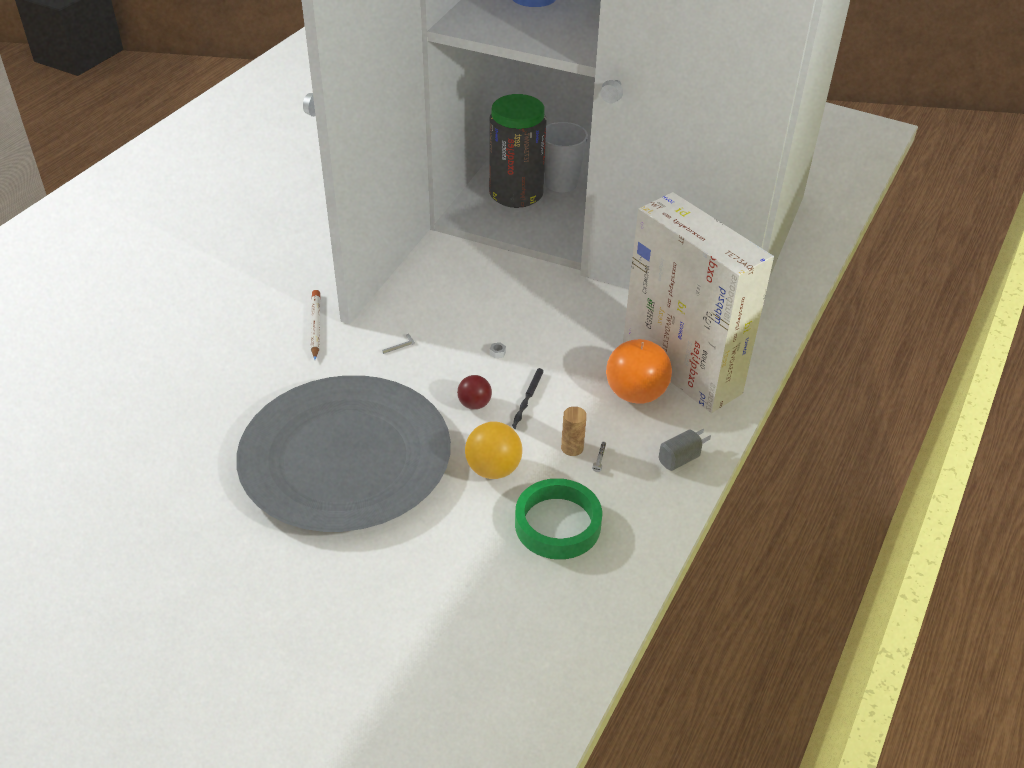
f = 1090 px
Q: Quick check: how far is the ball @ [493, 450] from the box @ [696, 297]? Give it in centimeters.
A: 30 cm
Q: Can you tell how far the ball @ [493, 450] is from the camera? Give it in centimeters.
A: 123 cm
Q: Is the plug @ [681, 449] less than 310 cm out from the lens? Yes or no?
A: yes
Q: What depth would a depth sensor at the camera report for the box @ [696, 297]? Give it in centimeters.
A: 128 cm
